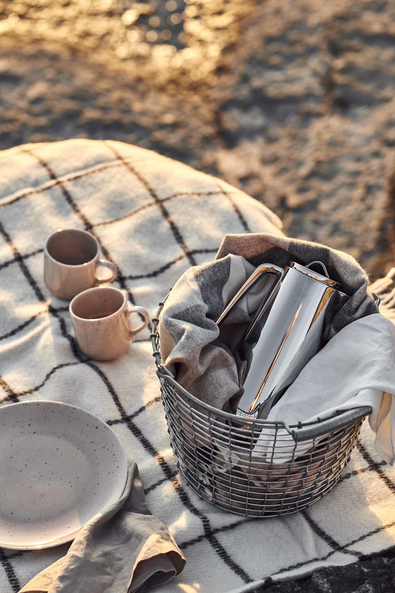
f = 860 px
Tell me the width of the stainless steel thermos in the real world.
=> 0.14 metres
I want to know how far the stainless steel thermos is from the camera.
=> 1.20 metres
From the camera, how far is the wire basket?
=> 1.10 metres
